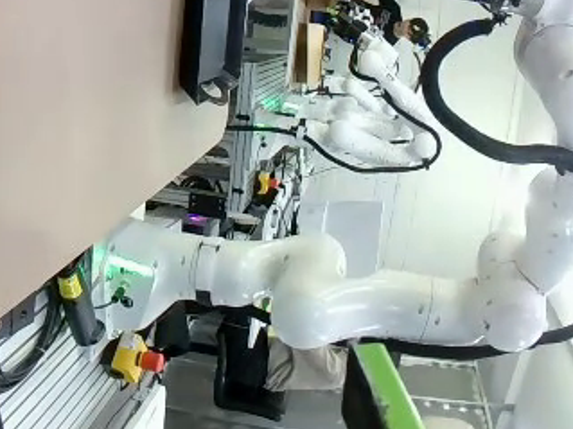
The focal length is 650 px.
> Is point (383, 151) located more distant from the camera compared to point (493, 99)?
no
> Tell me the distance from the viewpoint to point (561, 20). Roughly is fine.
Point (561, 20) sits about 2 ft away.
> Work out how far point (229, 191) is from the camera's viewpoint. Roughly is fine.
Somewhere near 8 ft.
